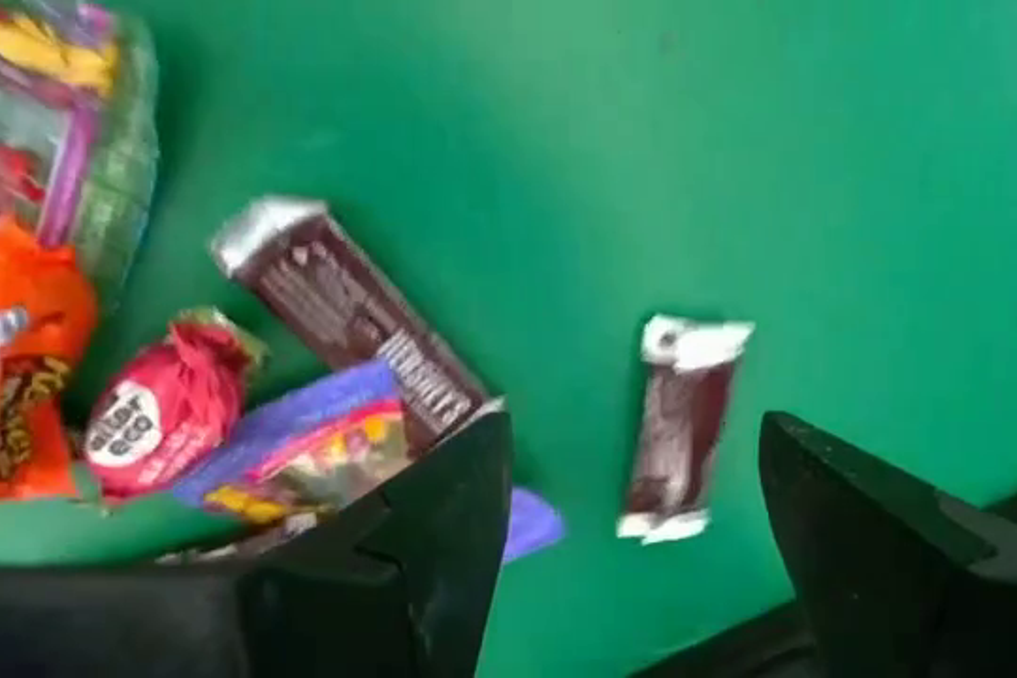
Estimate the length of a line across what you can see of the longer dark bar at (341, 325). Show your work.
Real size ≈ 2.7 cm
Edge pixels: (313, 351), (391, 282)
Size in pixels = √((391 − 313)² + (351 − 282)²) = 104 px
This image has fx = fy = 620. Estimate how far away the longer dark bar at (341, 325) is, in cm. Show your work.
Depth = focal length × real size ÷ size in pixels = 620 × 2.7 ÷ 104 = 16.1 cm
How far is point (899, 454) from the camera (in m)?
0.237
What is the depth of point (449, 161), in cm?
16.0
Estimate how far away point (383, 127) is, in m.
0.153
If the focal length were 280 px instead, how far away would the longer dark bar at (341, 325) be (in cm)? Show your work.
Depth = focal length × real size ÷ size in pixels = 280 × 2.7 ÷ 104 = 7.3 cm
